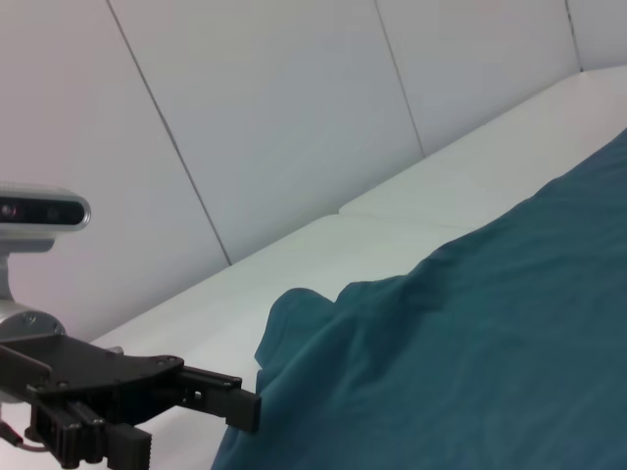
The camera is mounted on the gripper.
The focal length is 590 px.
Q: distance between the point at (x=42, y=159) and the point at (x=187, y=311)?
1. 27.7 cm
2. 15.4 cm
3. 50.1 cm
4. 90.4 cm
1
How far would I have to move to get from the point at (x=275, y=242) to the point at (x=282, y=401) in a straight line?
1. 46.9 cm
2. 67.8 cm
1
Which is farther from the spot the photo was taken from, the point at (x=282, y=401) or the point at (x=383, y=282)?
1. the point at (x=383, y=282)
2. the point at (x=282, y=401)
1
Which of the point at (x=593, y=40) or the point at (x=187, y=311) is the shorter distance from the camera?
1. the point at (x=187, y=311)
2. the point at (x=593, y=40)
1
